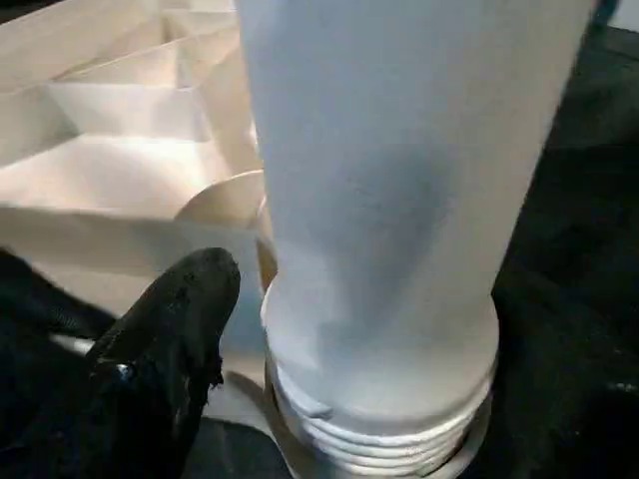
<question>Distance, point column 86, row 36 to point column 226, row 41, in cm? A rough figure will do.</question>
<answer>15 centimetres</answer>
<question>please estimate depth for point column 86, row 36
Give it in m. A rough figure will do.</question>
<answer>0.36 metres</answer>
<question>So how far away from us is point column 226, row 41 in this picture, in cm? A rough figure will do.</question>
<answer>31 centimetres</answer>
